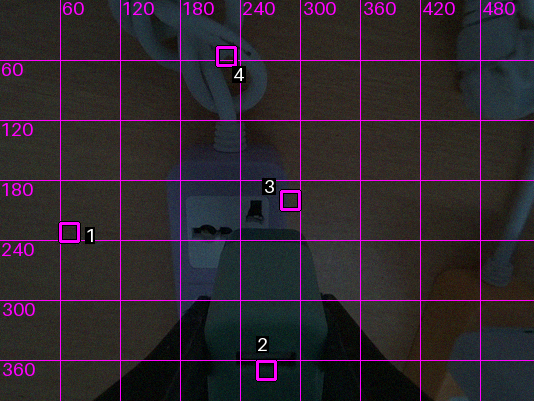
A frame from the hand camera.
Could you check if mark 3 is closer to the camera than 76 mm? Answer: no
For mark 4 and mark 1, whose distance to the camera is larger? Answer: mark 1
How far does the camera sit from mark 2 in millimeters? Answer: 69 mm
